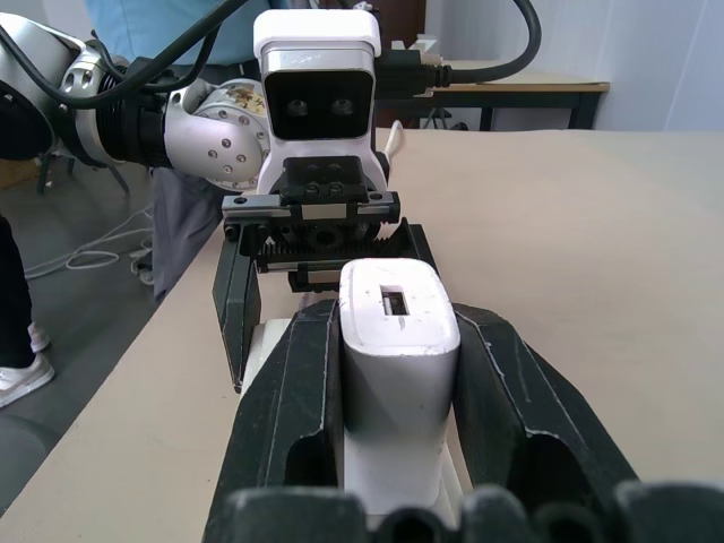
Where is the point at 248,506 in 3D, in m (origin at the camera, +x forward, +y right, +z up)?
(0.048, -0.012, -0.026)

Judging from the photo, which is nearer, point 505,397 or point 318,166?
point 505,397

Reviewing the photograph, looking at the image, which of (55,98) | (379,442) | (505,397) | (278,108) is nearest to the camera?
(505,397)

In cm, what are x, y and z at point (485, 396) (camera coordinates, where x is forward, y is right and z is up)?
(6.9, 2.0, -2.0)

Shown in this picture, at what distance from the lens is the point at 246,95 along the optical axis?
272 millimetres

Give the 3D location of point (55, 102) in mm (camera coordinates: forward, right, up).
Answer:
(247, -167, 94)

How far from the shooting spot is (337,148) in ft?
0.617

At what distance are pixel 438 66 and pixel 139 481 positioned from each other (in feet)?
0.619

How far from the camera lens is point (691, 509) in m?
0.046

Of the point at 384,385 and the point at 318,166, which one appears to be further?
the point at 318,166

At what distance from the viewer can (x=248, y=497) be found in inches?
1.94

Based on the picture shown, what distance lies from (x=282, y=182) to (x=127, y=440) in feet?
0.372

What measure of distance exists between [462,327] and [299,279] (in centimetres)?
13.3

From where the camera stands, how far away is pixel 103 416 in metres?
0.164

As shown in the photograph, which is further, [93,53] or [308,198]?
[93,53]

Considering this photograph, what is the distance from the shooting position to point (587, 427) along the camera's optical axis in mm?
61

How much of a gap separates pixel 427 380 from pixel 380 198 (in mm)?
124

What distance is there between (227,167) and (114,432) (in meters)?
0.174

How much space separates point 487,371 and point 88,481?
0.138m

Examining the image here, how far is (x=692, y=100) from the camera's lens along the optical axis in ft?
2.646

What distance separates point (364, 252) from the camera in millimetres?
204

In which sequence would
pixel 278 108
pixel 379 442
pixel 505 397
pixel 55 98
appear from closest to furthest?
pixel 505 397
pixel 379 442
pixel 278 108
pixel 55 98

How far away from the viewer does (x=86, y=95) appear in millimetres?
250
